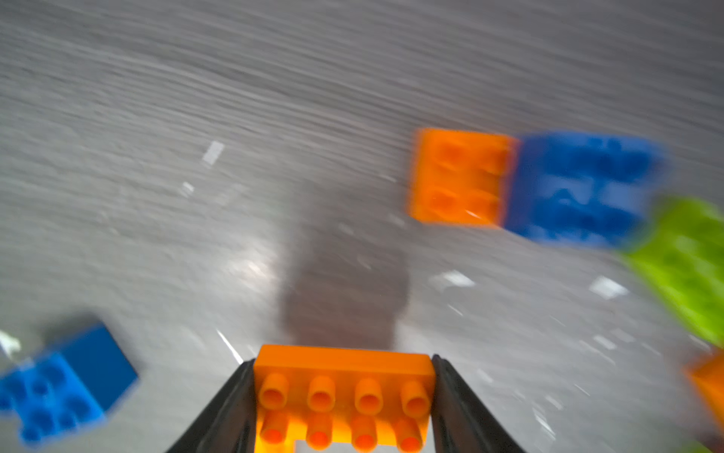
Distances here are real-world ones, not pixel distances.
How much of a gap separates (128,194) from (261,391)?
0.087 m

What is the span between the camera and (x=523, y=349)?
12.2 cm

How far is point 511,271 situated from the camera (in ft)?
0.368

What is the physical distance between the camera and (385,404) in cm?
8.5

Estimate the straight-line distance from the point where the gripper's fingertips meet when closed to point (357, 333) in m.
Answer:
0.023

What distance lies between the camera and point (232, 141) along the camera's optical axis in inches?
3.78

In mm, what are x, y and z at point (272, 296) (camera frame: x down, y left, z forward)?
(28, 35, 112)

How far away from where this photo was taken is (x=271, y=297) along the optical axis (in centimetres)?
11.2

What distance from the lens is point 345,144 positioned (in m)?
0.098

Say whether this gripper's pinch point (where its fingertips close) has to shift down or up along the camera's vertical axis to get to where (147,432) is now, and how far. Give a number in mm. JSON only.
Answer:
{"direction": "down", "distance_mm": 46}

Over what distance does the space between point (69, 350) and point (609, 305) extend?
0.233 metres

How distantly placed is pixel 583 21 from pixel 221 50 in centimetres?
12.9

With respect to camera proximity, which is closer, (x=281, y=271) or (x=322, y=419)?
(x=322, y=419)

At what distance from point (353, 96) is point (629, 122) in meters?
0.108

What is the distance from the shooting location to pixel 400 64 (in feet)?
0.301

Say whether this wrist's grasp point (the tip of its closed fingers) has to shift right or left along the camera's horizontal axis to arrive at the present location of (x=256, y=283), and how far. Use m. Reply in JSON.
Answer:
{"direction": "left", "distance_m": 0.042}

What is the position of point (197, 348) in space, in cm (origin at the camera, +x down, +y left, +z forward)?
(5.2, 7.1, 11.7)

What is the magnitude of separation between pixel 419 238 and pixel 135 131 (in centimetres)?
11.6

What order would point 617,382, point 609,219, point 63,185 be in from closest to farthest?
point 609,219 < point 63,185 < point 617,382

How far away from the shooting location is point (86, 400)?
10.0 cm

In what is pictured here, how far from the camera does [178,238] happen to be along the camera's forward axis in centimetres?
10.4

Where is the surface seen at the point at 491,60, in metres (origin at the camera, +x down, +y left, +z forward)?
(-0.057, -0.051, 0.092)

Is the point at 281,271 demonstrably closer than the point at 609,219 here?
No

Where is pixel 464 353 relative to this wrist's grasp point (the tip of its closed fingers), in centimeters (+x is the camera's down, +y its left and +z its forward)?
(0.5, -5.3, 2.6)

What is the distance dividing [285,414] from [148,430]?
99 mm

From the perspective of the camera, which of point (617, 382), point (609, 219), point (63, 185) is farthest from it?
point (617, 382)

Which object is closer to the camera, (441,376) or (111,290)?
(441,376)
